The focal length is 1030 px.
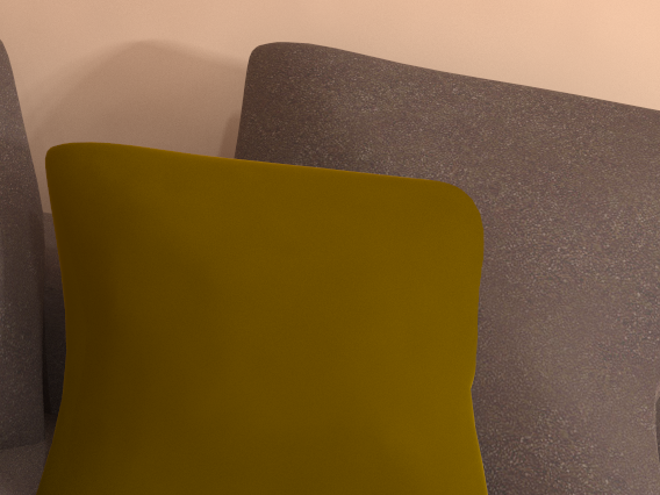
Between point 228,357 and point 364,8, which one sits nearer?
point 228,357

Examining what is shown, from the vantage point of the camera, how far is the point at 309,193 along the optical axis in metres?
1.27

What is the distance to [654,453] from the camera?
1.32m

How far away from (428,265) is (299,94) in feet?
1.18

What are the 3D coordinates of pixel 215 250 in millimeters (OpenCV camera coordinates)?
(-132, 3, 1184)

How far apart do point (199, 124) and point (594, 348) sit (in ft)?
2.74

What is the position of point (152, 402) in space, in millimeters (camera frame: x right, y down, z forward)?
(-203, 178, 1170)

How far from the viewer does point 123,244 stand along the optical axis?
1201 mm

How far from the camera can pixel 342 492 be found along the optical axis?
1.17 meters

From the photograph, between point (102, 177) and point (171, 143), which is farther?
point (171, 143)

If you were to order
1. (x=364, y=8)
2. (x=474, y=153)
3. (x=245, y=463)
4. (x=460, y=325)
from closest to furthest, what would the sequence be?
(x=245, y=463) → (x=460, y=325) → (x=474, y=153) → (x=364, y=8)

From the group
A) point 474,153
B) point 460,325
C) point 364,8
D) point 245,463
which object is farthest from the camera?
point 364,8

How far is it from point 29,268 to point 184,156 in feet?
0.98

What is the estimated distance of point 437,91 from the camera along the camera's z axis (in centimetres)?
146

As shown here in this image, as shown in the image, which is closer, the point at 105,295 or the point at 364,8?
the point at 105,295

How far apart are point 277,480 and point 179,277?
26 cm

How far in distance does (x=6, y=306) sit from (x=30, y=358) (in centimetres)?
10

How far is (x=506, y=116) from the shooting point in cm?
143

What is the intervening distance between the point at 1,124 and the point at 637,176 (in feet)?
2.86

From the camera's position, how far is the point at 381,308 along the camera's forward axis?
3.95 ft

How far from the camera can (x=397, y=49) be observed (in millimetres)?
1753

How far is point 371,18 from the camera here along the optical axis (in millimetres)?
1738

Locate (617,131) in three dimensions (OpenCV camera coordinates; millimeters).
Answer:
(387, -156, 1426)
